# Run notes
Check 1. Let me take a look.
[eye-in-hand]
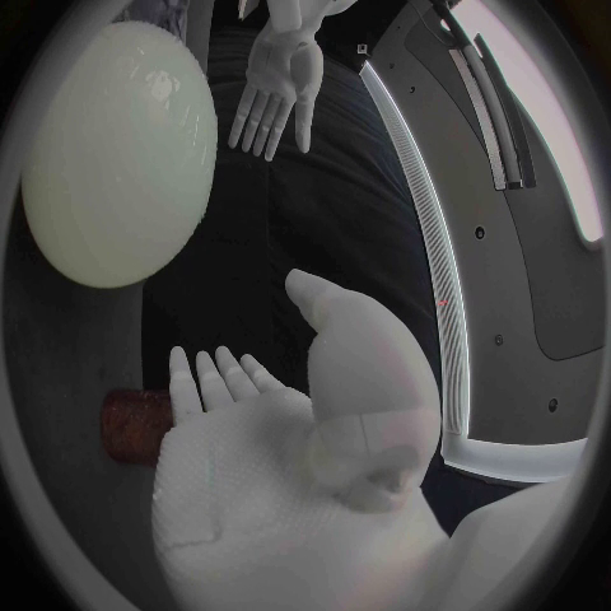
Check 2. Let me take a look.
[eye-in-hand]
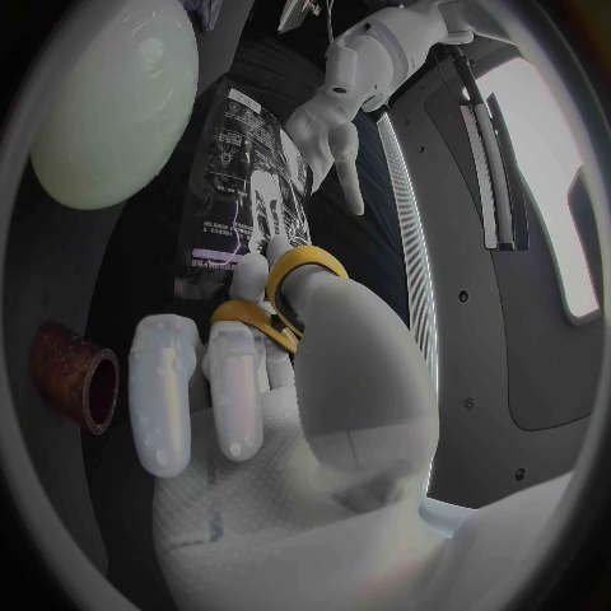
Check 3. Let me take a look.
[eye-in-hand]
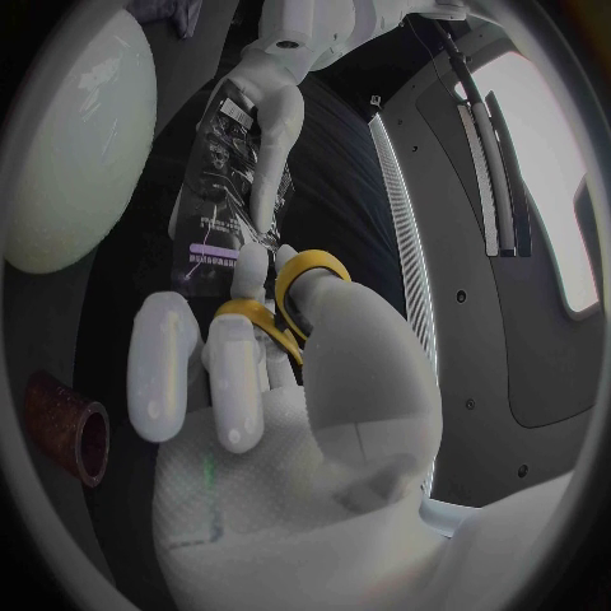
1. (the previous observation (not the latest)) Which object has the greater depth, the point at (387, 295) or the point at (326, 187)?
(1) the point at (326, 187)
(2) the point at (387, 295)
2
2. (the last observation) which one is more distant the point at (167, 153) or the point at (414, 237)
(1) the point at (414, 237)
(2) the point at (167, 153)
1
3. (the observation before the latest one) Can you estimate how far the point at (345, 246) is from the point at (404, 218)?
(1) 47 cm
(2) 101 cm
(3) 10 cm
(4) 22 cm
2
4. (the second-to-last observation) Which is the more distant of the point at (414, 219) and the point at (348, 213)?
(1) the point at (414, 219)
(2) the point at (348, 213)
1
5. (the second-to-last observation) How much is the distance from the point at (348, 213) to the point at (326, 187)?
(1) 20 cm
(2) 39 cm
1
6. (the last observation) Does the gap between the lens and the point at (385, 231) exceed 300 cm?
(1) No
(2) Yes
1
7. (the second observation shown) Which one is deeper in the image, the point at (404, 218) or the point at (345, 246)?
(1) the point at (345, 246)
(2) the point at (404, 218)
2
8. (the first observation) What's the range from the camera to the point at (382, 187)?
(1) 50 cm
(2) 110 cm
2
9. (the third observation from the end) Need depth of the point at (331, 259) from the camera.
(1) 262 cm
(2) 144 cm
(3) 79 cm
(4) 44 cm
3
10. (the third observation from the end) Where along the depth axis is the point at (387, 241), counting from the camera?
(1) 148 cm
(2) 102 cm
2
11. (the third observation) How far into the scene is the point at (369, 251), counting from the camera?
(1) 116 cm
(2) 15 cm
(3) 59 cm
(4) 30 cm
1
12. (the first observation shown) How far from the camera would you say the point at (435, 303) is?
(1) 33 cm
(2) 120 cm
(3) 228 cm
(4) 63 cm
2
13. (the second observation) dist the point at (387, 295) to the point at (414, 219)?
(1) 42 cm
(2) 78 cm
2
